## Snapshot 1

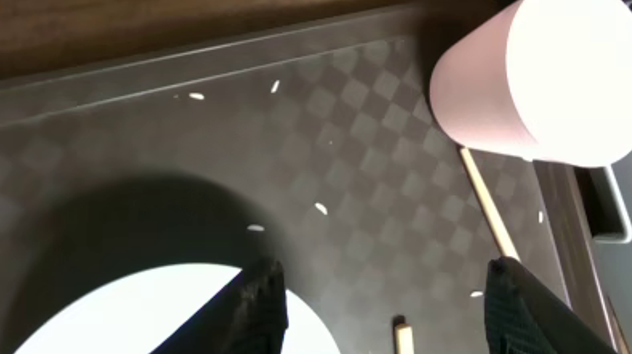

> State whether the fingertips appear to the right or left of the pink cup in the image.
left
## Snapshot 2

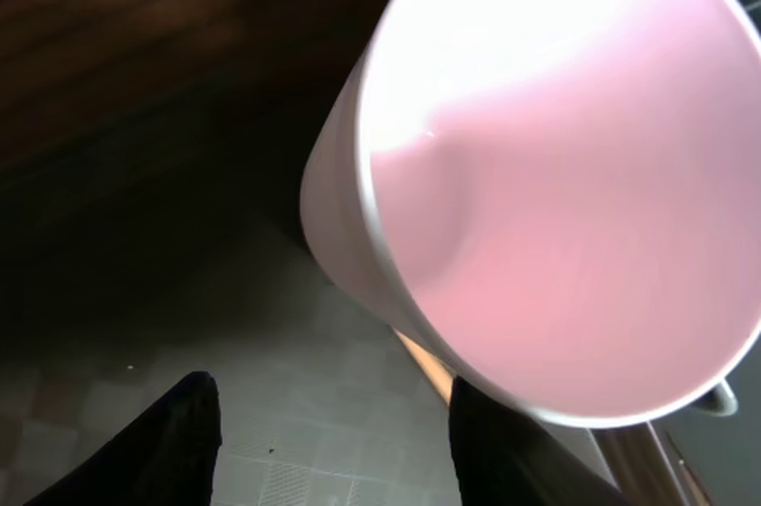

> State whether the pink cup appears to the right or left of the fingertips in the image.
right
